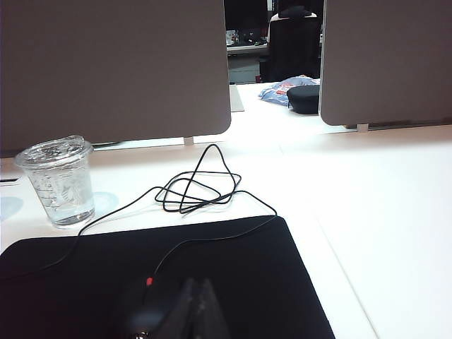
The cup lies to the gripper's left.
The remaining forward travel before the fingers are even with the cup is 28.7 cm.
